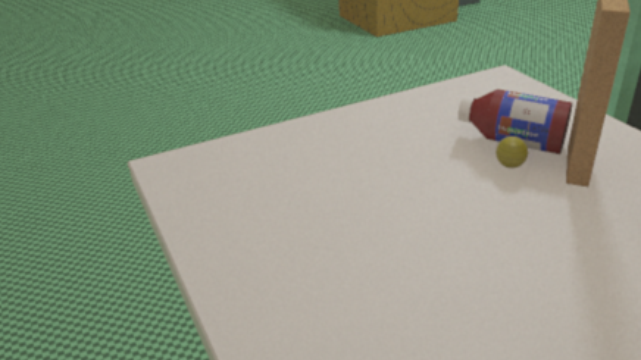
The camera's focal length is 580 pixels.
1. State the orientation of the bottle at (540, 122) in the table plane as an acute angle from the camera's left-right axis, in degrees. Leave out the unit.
29
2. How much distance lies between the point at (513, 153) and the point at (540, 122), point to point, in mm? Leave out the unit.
50
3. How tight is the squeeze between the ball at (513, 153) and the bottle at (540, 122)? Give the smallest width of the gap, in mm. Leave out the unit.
9
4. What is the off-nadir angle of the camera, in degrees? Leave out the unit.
57
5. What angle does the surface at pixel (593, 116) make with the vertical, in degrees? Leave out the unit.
0
